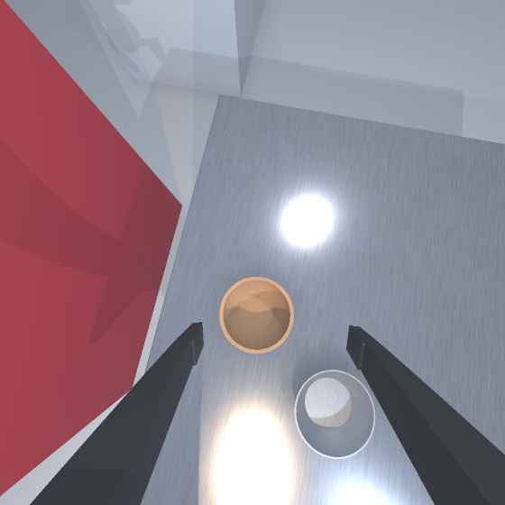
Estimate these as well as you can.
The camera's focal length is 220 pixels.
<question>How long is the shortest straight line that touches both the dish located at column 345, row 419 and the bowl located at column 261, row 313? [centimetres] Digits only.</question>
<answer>5.4</answer>
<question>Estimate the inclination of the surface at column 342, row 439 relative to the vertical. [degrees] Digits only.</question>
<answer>38</answer>
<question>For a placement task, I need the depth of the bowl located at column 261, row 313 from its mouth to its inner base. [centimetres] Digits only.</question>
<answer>3.8</answer>
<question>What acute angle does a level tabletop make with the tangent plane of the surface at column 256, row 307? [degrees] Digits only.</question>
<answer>0</answer>
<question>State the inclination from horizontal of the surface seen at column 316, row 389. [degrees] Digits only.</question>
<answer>0</answer>
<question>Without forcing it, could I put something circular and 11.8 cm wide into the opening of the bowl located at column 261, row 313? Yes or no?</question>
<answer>No</answer>
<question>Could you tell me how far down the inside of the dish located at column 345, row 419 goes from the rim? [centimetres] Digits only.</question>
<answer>2.2</answer>
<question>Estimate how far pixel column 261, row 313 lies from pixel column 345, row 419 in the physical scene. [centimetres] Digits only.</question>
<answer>16.0</answer>
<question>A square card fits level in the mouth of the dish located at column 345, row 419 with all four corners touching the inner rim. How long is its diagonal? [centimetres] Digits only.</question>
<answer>8.7</answer>
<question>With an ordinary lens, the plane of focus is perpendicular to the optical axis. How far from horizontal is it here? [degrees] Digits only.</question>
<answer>10</answer>
